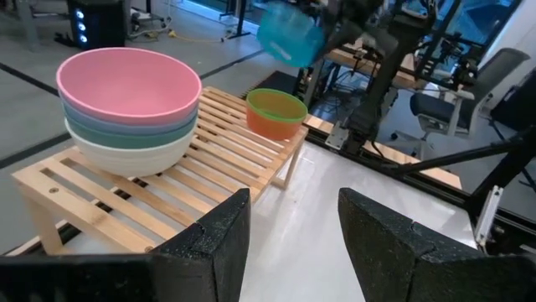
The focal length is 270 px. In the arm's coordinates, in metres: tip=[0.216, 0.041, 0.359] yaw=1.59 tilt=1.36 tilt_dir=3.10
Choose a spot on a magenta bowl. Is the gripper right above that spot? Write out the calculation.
Magenta bowl: pixel (131, 86)
Going straight down, the gripper lands: below the picture
Error right in the picture ≈ -0.177 m
Error up in the picture ≈ 0.265 m
Picture right, in the arm's axes = (cos(yaw), sin(yaw)) = (cos(1.59), sin(1.59)) = (-0.019, 1.000)
Picture up, in the arm's axes = (-sin(yaw), cos(yaw)) = (-1.000, -0.019)
Move = error right · picture right + error up · picture up = -0.177 · (-0.019, 1.000) + 0.265 · (-1.000, -0.019) = (-0.262, -0.182) m
Target = tip + move = (0.216, 0.041) + (-0.262, -0.182) = (-0.046, -0.141) m
Length of the move = √((-0.262)² + (-0.182)²) = 0.319 m
Lined up (within 0.02 m)? 0.319 ≥ 0.02, so no
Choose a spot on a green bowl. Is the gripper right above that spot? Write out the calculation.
Green bowl: pixel (110, 139)
Going straight down, the gripper lands: below the picture
Error right in the picture ≈ -0.153 m
Error up in the picture ≈ 0.159 m
Picture right, in the arm's axes = (cos(yaw), sin(yaw)) = (cos(1.59), sin(1.59)) = (-0.019, 1.000)
Picture up, in the arm's axes = (-sin(yaw), cos(yaw)) = (-1.000, -0.019)
Move = error right · picture right + error up · picture up = -0.153 · (-0.019, 1.000) + 0.159 · (-1.000, -0.019) = (-0.156, -0.156) m
Target = tip + move = (0.216, 0.041) + (-0.156, -0.156) = (0.060, -0.115) m
Length of the move = √((-0.156)² + (-0.156)²) = 0.221 m
Lined up (within 0.02 m)? 0.221 ≥ 0.02, so no
